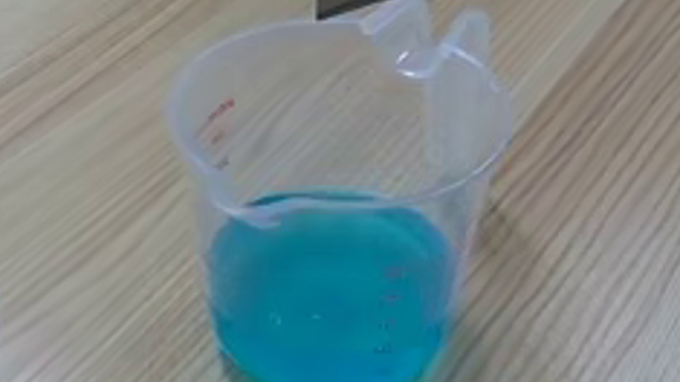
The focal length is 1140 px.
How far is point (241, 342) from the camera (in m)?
0.34
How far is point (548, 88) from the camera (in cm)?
48.4
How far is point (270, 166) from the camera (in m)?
0.37
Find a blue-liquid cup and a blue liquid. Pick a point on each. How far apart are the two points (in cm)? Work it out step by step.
Blue-liquid cup: at (342, 143), depth ≈ 37.2 cm
Blue liquid: at (331, 302), depth ≈ 31.7 cm
Offset in the image plane ≈ 4.9 cm
Depth offset = 37.2 − 31.7 = 5.5 cm
Total distance = √(offset in the image plane² + depth offset²) = √(4.9² + 5.5²) = 7.4 cm
